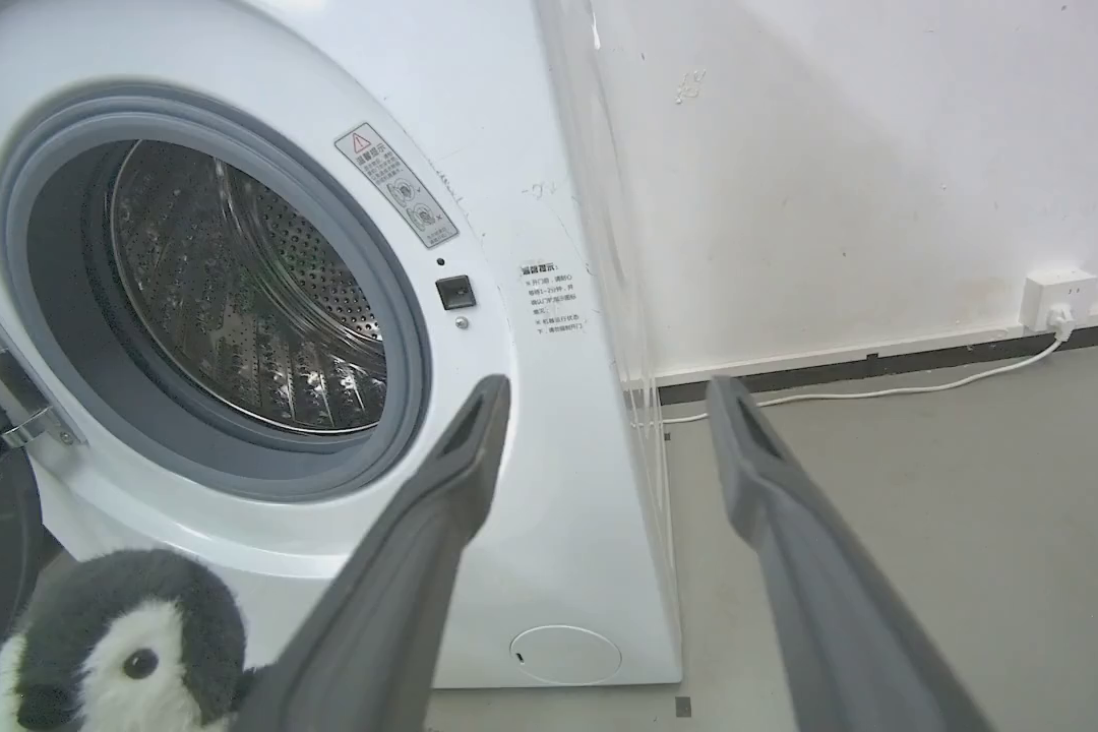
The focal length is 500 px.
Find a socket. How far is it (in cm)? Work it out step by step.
Position in the image: (1056, 288)
Opposite edges: (1023, 300), (1094, 300)
Size in pixels = 1094 - 1023 = 71 px
Actual size ~ 11.7 cm
Depth = focal length * actual size / size in pixels = 500 * 11.7 / 71 = 82.4 cm
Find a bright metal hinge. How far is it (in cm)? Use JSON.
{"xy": [40, 420], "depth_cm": 42.7}
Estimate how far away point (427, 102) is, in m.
0.272
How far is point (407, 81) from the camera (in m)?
0.268
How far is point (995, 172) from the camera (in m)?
0.765
